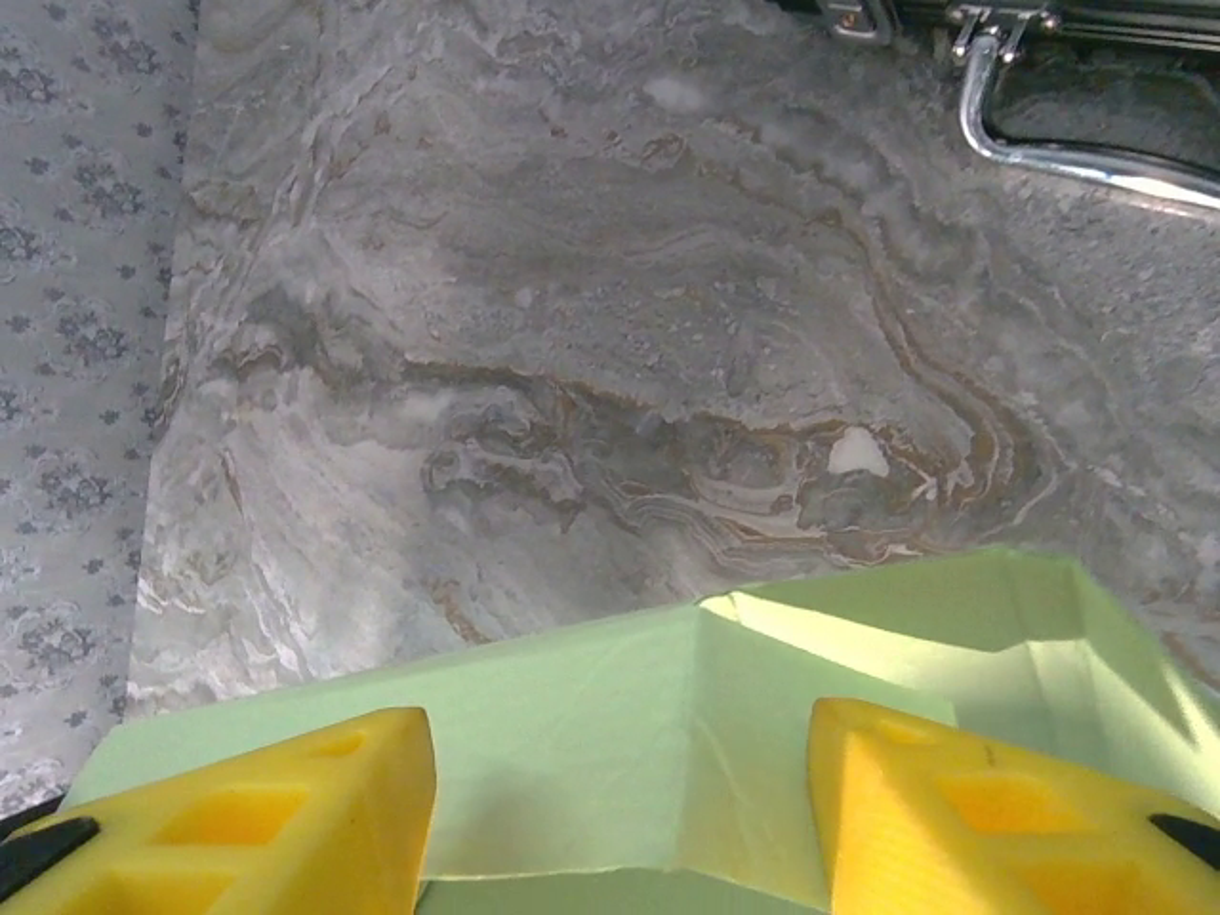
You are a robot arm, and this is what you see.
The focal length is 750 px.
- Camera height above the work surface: 27.3 cm
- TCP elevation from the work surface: 19.2 cm
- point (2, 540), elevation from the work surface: 7.2 cm
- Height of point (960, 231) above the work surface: 0.0 cm
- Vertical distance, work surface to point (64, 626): 2.9 cm
